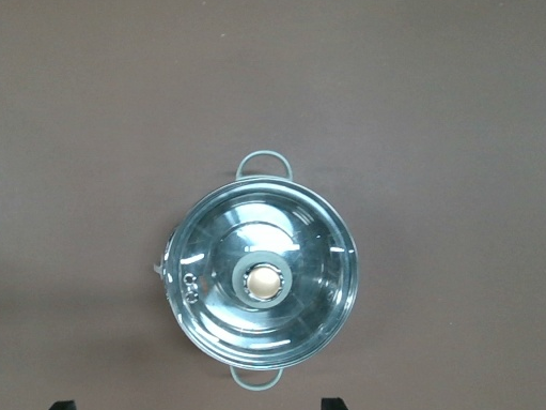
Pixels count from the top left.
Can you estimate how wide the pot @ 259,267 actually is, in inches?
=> 9.9
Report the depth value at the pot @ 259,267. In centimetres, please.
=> 47.8
